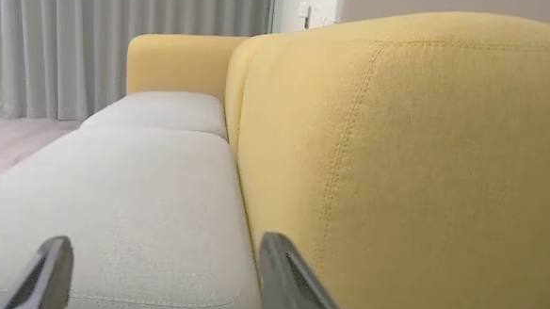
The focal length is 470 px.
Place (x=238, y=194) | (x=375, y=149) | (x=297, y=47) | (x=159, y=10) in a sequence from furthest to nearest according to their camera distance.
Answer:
(x=159, y=10), (x=238, y=194), (x=297, y=47), (x=375, y=149)

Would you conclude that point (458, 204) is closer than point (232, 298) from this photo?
Yes

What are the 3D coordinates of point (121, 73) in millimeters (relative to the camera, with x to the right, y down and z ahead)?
(-1200, -659, 3619)

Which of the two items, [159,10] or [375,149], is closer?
[375,149]

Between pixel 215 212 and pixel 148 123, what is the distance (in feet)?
2.862

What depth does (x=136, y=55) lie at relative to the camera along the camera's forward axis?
2.783 meters

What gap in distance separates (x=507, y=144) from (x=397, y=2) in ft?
2.896

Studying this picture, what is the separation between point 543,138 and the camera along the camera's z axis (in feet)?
1.597

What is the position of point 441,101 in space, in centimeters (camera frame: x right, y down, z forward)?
(14.5, -4.6, 47.3)

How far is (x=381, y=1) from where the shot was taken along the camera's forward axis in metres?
1.415

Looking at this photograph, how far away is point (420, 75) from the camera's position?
476 mm

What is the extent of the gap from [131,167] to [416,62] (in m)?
0.682

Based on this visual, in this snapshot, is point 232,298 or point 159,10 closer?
point 232,298

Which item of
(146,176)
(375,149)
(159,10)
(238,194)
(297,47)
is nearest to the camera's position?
(375,149)

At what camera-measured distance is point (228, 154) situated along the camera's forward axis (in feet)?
4.497

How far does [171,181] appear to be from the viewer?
92.7 centimetres

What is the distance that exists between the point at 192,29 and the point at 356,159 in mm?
3380

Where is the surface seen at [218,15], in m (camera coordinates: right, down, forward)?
(-0.432, -1.045, 3.651)

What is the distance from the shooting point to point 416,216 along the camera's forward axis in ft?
1.594

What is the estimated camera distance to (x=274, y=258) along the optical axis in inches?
3.86

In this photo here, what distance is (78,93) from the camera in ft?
11.709

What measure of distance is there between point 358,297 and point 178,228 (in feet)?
1.033

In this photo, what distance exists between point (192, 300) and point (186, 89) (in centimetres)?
236.1
